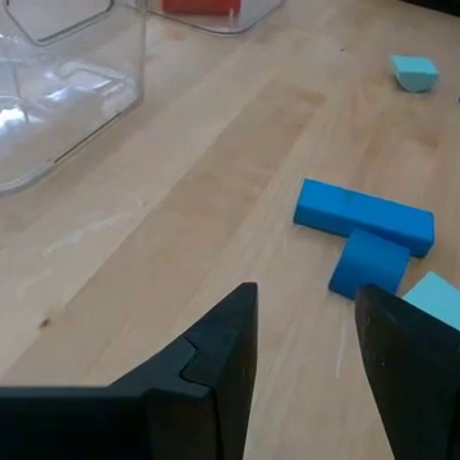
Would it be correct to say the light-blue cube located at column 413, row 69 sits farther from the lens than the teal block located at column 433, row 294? yes
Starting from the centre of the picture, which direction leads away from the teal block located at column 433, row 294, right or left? left
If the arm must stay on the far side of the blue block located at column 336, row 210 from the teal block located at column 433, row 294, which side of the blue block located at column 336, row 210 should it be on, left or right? left
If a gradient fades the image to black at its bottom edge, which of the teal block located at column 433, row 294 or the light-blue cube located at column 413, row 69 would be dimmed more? the teal block
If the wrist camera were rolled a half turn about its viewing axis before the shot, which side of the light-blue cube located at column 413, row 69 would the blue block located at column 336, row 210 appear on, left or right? right
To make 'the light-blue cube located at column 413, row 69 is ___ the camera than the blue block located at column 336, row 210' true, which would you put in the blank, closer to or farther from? farther from
